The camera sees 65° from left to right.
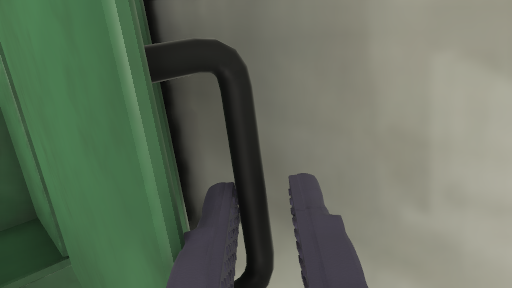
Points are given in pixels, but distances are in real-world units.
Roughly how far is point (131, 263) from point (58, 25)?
9.2 centimetres

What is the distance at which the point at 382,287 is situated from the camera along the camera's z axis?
0.44 m

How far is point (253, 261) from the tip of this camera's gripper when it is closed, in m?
0.03

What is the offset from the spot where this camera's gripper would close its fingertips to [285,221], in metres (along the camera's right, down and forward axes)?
(0.037, 0.084, 0.380)

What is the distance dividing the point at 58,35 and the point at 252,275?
0.393 ft

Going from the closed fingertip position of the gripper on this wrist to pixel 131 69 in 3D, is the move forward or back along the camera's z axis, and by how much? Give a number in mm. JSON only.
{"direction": "back", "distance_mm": 66}

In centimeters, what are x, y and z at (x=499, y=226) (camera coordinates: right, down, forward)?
(19.1, 6.5, 31.6)

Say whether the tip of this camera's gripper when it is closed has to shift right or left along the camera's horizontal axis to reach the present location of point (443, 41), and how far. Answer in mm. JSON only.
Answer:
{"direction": "right", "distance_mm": 140}

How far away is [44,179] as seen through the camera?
386 mm

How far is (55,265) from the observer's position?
419 mm

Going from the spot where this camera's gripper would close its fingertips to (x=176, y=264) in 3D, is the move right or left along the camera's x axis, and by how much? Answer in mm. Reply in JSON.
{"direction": "left", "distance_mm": 25}

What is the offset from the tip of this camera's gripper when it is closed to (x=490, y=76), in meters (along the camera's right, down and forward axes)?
(0.165, -0.070, 0.122)

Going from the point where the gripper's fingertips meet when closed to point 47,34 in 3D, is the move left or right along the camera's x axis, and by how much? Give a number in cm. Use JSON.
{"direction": "left", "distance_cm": 8.8}

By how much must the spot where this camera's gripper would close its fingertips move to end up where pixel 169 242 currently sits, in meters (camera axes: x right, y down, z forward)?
(-0.028, 0.007, -0.051)

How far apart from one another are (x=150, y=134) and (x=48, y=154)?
22.2 cm

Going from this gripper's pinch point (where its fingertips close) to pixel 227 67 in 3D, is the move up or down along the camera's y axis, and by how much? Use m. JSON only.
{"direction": "up", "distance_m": 0.048}

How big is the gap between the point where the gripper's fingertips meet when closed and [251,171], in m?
0.02

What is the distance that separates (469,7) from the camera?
0.939 ft

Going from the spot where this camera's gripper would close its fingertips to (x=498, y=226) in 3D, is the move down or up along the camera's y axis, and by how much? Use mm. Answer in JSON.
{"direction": "down", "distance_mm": 43}

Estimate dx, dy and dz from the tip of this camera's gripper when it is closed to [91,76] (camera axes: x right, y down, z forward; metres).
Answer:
(-0.054, -0.043, -0.042)
